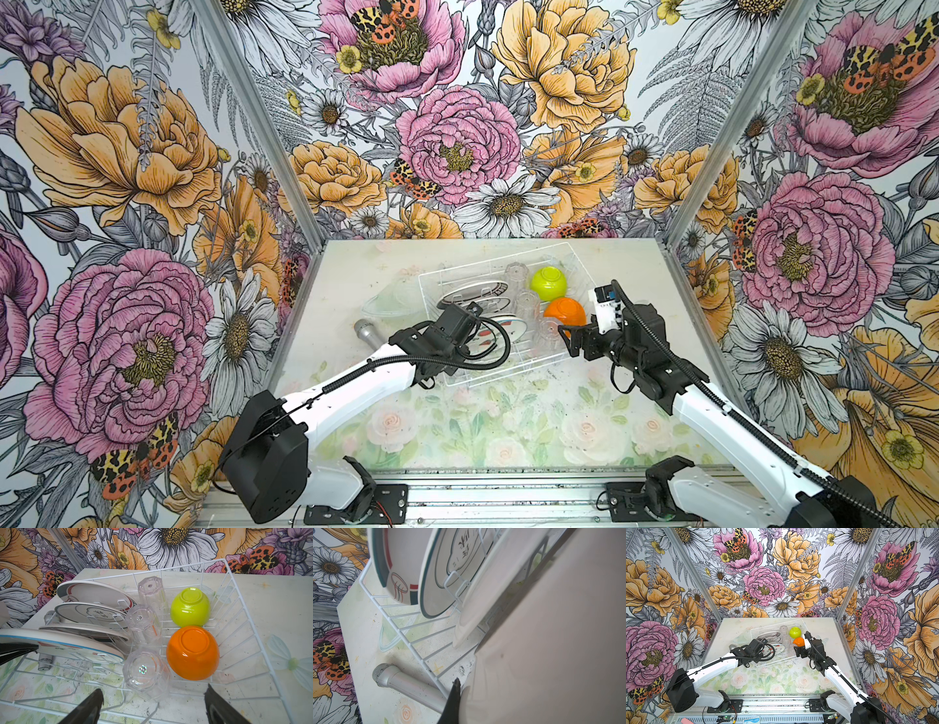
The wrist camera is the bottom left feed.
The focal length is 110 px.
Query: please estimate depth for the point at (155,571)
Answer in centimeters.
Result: 51.0 centimetres
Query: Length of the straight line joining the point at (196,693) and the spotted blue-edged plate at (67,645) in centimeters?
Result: 25.0 centimetres
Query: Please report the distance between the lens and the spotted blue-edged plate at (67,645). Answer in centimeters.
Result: 14.3 centimetres
